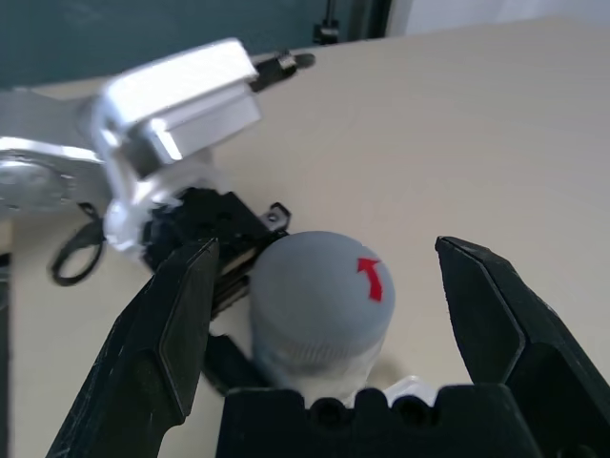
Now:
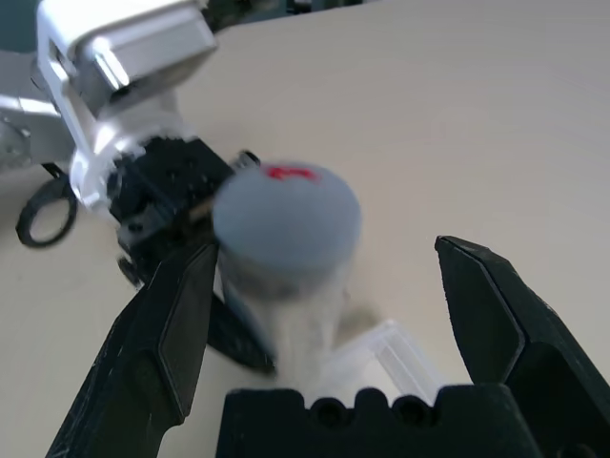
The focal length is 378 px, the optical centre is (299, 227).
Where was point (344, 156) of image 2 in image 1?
[368, 200]
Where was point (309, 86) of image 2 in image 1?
[335, 126]
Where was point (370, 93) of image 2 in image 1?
[395, 136]
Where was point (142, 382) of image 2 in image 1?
on the gripper
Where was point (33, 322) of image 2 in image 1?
[57, 359]
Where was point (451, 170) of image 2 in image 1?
[476, 218]
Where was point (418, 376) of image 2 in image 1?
hidden
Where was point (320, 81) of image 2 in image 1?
[346, 122]
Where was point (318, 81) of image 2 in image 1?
[344, 121]
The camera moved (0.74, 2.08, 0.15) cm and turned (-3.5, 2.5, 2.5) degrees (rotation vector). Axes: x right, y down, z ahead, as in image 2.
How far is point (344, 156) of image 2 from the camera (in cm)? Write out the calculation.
Match in image 1: (368, 200)
Lens distortion: small
Corrected for the turn = (368, 200) rotated by (3.5, -2.5, -2.5) degrees = (350, 174)
Parallax in y = 174 - 156 = 18 px
Pixels from centre = 174 - 227 = -53 px
Depth = (focal length × move down - pixels from centre × move ahead) / parallax = (378 × 2.08 - (-53) × 0.15) / 18 = (786.24 - (-7.95)) / 18 = 794.19 / 18 = 44.1 cm
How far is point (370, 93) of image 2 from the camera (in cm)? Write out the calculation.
Match in image 1: (395, 136)
Lens distortion: small
Corrected for the turn = (395, 136) rotated by (3.5, -2.5, -2.5) degrees = (375, 108)
Parallax in y = 108 - 93 = 15 px
Pixels from centre = 108 - 227 = -119 px
Depth = (focal length × move down - pixels from centre × move ahead) / parallax = (378 × 2.08 - (-119) × 0.15) / 15 = (786.24 - (-17.85)) / 15 = 804.09 / 15 = 53.6 cm
